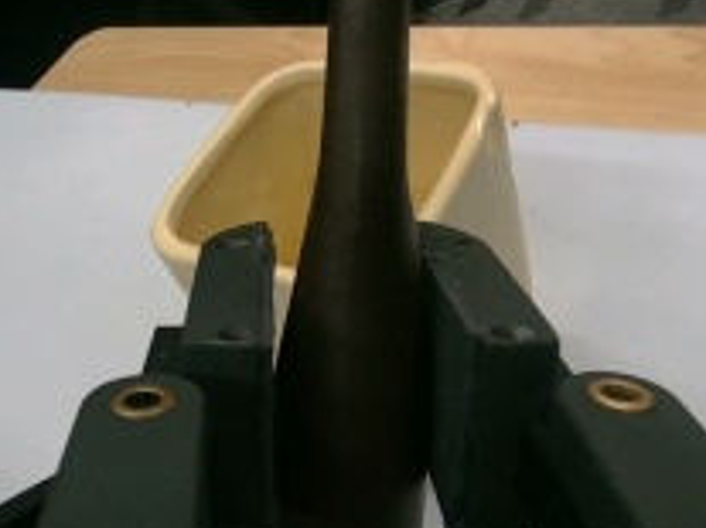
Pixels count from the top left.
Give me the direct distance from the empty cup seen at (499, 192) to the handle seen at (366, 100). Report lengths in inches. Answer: About 4.9 in
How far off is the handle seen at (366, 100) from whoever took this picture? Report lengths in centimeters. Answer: About 9.0 cm
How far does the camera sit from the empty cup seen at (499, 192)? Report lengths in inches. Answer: About 8.2 in
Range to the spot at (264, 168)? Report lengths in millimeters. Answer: About 242 mm
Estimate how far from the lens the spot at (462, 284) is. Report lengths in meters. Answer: About 0.089 m
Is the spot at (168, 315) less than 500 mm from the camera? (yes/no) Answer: Yes
